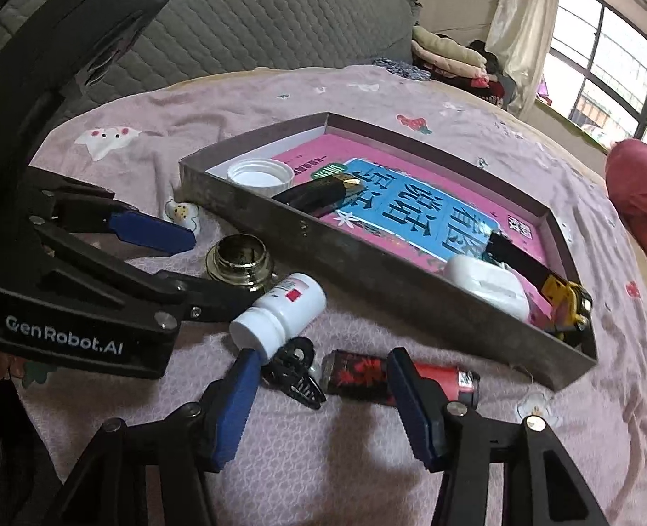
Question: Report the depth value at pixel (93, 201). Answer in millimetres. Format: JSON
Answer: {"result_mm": 106}

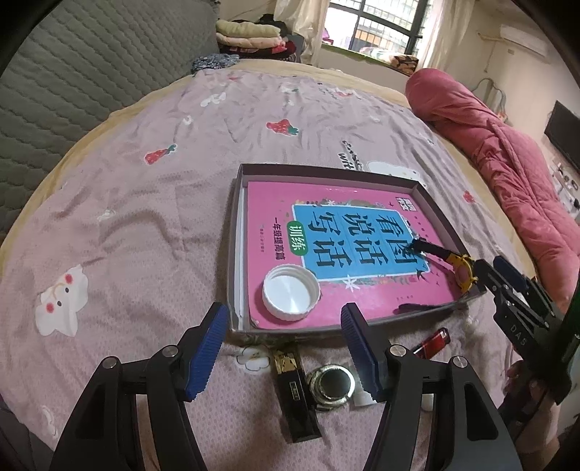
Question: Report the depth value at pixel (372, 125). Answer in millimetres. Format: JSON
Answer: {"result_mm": 524}

